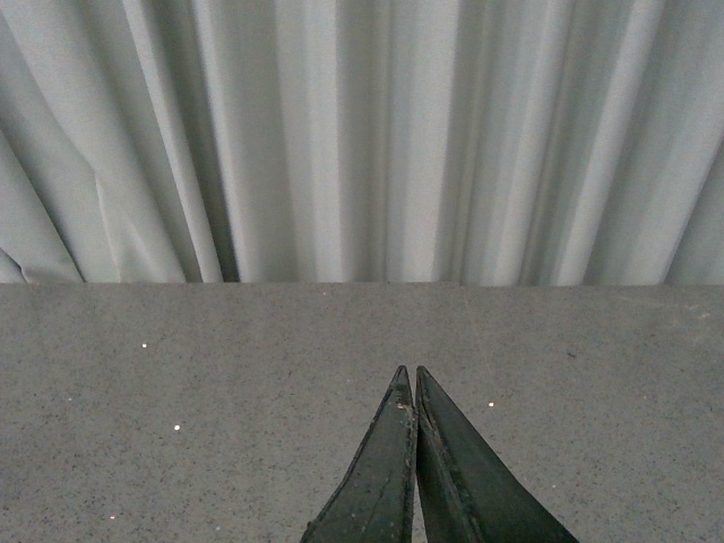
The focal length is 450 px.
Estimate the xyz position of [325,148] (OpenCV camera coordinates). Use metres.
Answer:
(-0.048, -0.167, 0.586)

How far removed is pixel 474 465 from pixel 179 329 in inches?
22.38

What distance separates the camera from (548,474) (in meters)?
0.39

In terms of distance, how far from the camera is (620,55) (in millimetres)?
507

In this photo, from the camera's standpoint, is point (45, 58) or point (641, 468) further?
point (45, 58)

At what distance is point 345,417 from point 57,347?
0.38 m

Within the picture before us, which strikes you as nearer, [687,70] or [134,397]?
[134,397]

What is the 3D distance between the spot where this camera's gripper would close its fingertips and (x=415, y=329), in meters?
0.48

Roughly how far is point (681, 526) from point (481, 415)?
0.574 ft

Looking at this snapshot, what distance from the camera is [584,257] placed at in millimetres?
659

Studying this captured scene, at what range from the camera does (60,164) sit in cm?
59.4

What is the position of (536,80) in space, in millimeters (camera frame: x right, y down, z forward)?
(205, -230, 525)

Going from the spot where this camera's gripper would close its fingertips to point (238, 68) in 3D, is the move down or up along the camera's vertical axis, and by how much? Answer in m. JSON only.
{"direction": "up", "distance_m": 0.271}

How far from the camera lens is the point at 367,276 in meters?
0.73

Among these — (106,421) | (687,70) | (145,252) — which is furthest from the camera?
(145,252)

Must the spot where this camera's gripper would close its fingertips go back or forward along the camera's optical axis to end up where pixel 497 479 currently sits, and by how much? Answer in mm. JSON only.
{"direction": "back", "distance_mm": 33}

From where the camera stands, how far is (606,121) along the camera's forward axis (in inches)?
21.58

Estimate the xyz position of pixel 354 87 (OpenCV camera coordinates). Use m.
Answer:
(-0.010, -0.232, 0.551)

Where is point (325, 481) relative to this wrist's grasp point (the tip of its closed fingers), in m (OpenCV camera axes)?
(-0.040, 0.155, 0.288)

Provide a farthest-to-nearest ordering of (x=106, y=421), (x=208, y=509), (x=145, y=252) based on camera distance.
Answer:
(x=145, y=252), (x=106, y=421), (x=208, y=509)

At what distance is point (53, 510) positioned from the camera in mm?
370

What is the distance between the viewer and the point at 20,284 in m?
0.68

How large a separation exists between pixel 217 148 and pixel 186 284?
0.21 meters

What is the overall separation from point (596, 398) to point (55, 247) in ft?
2.41

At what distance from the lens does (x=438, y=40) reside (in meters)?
0.51

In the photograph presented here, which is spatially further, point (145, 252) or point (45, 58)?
point (145, 252)

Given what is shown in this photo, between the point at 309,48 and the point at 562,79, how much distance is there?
307mm
